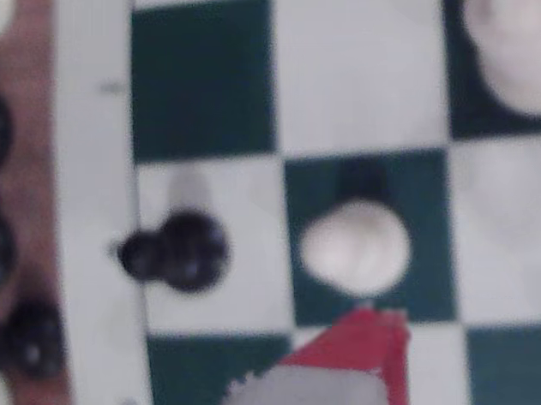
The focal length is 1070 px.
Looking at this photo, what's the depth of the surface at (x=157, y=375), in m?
approximately 0.244 metres
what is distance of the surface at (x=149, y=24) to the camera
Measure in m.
approximately 0.247 metres
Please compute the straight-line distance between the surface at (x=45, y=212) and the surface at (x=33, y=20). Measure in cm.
approximately 4.8 centimetres
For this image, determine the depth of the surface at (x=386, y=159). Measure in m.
approximately 0.227 metres
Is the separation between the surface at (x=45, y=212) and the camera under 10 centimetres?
nope
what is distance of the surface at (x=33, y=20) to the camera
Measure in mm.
approximately 259 millimetres
